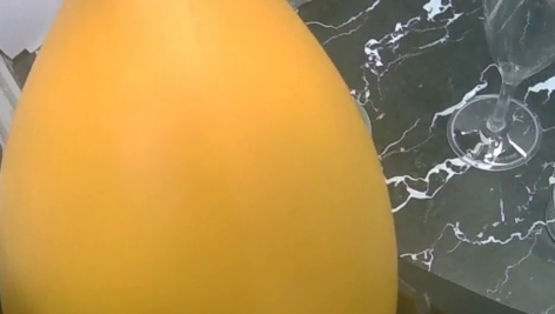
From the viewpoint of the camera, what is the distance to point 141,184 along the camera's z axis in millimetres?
66

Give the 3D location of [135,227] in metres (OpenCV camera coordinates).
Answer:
(-0.019, 0.009, 0.067)

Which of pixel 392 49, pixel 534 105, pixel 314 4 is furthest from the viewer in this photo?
pixel 314 4

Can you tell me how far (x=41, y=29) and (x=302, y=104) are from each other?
0.684m

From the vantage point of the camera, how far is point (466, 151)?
44.0 cm

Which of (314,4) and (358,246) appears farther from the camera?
(314,4)

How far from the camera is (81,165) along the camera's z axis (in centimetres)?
6.8

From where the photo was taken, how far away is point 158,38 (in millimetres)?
68

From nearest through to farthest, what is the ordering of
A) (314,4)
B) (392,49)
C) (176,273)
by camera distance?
(176,273) → (392,49) → (314,4)

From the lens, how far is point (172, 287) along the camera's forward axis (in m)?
0.067

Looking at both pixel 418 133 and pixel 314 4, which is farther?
pixel 314 4

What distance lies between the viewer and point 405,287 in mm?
96

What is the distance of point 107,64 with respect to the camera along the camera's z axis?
6.8 cm

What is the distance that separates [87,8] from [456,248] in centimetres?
38.5

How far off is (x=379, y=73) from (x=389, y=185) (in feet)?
0.361

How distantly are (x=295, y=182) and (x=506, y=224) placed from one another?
38.1cm

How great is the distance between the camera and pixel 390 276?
0.086m

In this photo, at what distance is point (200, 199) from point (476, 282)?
37.5cm

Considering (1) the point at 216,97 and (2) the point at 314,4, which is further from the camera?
(2) the point at 314,4

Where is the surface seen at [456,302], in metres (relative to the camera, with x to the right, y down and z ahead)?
(0.030, 0.025, 0.090)

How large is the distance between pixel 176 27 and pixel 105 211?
27 millimetres

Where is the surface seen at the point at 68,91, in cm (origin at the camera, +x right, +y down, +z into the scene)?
(-3.0, -0.9, 7.0)

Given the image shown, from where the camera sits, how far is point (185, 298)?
0.068 m
